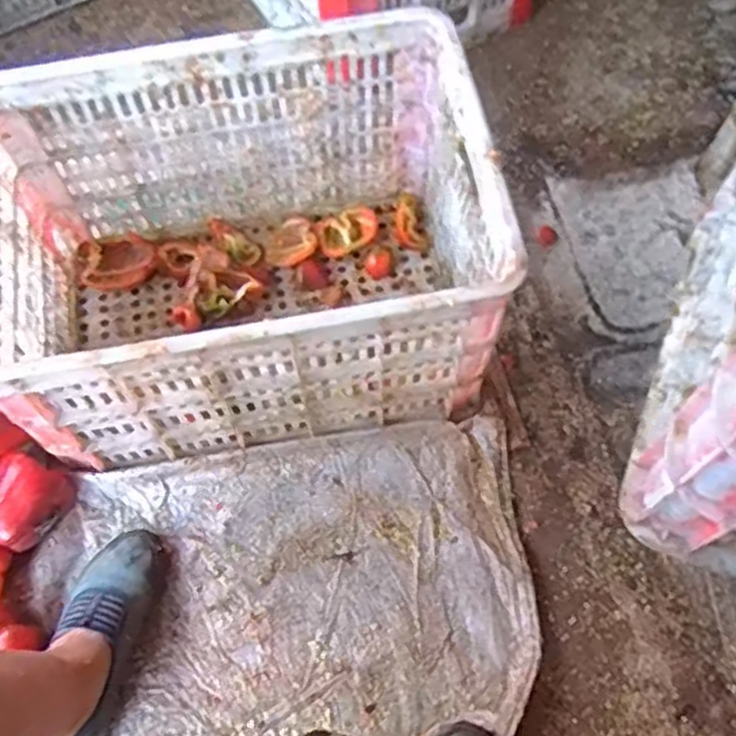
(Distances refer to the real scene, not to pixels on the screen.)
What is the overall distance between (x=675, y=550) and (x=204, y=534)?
0.516 metres

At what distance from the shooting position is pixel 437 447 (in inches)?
35.39

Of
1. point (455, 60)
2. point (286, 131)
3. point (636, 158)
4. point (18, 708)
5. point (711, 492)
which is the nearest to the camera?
point (711, 492)

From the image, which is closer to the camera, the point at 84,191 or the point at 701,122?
the point at 84,191

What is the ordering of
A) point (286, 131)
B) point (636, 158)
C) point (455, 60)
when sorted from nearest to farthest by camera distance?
point (455, 60), point (286, 131), point (636, 158)

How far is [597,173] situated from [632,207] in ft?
0.236

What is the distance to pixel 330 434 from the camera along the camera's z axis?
891 millimetres

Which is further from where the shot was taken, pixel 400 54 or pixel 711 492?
pixel 400 54

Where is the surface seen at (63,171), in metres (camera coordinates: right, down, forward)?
(-0.362, -0.231, 0.918)

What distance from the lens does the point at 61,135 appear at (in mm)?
869

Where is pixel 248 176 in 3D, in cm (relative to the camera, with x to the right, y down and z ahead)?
(-15.3, -24.1, 98.9)

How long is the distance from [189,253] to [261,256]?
0.301 feet

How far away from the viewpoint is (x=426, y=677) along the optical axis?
2.604 feet

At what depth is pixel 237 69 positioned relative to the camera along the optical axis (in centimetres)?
82.9

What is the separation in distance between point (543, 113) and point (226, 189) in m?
0.470

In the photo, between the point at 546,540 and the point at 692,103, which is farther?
the point at 692,103

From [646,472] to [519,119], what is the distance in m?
0.704

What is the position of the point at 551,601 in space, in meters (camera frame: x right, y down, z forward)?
(0.201, 0.257, 0.834)

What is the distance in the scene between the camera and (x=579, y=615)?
82.3cm

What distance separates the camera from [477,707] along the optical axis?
0.778 m

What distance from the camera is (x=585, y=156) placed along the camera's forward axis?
1101 mm

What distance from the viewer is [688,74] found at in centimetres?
115.7

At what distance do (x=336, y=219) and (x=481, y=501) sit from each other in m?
0.411
